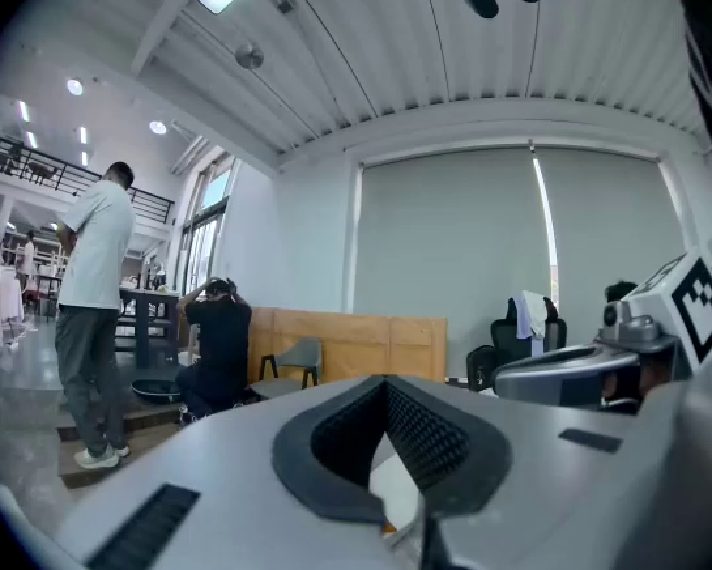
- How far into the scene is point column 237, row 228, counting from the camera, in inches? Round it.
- about 105 in
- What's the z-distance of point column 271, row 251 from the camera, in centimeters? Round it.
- about 221 cm
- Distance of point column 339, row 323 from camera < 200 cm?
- yes
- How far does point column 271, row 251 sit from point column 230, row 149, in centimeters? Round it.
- about 127 cm
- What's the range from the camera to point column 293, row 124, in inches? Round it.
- about 69 in
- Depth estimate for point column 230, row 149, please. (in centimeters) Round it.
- about 176 cm
